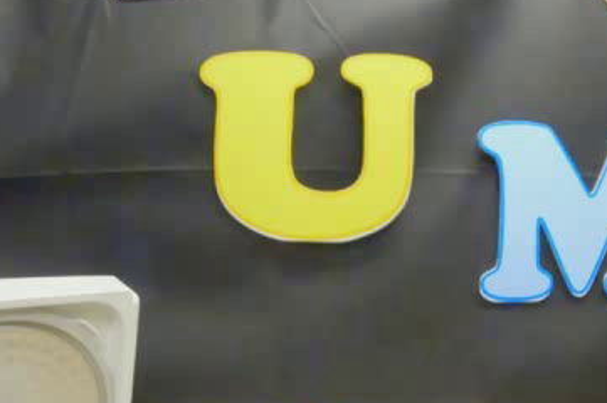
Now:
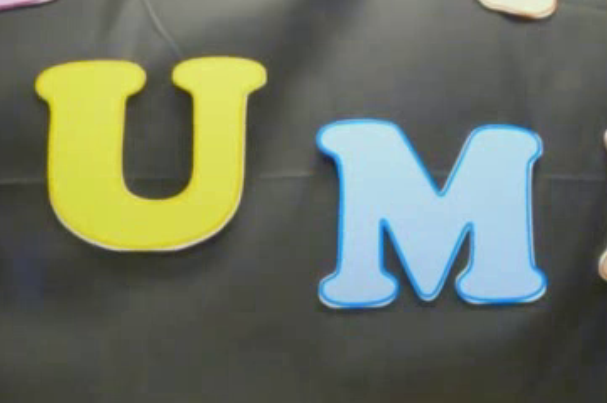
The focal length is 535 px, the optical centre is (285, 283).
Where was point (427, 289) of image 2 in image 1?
[578, 286]
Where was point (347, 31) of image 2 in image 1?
[497, 34]
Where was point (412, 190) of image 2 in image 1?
[566, 190]
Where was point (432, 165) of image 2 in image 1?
[584, 167]
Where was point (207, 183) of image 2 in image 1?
[377, 177]
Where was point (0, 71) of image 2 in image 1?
[156, 58]
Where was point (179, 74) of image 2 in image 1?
[347, 69]
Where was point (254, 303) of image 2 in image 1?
[417, 295]
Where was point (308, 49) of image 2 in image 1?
[464, 50]
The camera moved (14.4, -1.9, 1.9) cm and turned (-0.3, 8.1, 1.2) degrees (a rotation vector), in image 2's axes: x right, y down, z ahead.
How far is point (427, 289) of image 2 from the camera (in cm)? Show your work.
Match in image 1: (578, 286)
Lens distortion: too large to triangulate
Depth by eye ~ 84.4 cm
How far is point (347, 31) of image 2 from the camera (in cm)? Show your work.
Match in image 1: (497, 34)
Lens distortion: too large to triangulate
Depth by eye ~ 80.7 cm
